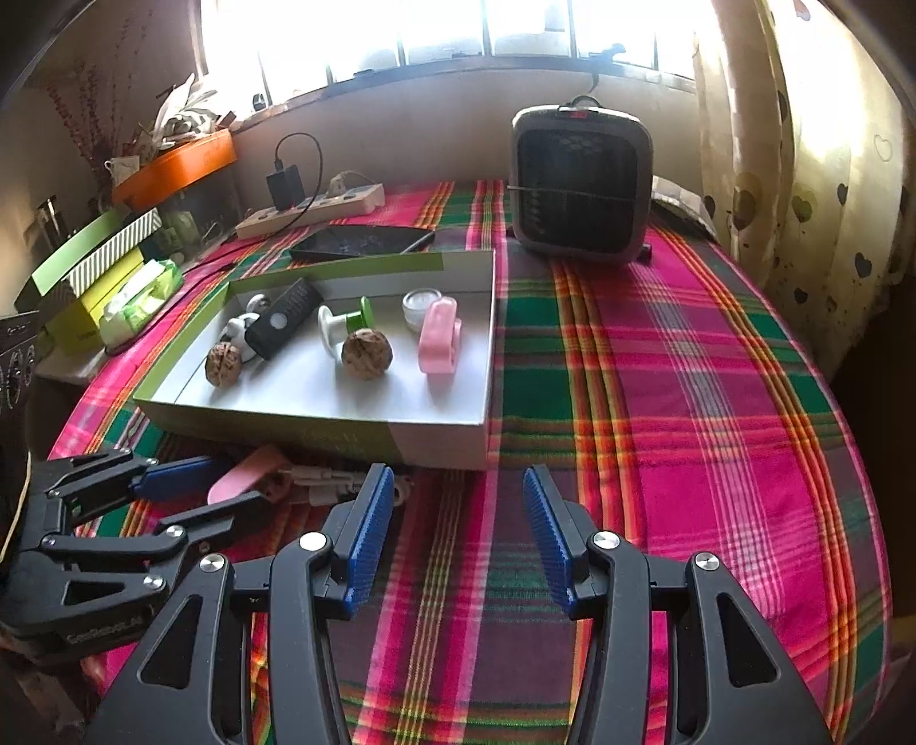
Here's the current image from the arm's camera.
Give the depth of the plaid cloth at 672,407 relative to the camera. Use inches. About 6.6 in from the camera.
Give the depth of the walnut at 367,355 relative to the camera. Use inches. About 7.3 in from the camera.
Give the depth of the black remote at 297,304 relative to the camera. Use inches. About 9.4 in from the camera.
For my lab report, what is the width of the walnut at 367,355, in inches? That'd be about 1.1 in.
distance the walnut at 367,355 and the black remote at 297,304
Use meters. Just about 0.100 m.
